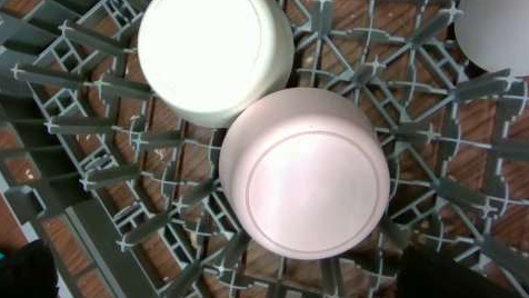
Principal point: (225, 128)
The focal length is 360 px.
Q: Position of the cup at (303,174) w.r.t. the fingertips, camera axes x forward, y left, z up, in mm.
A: 122, -47, 8
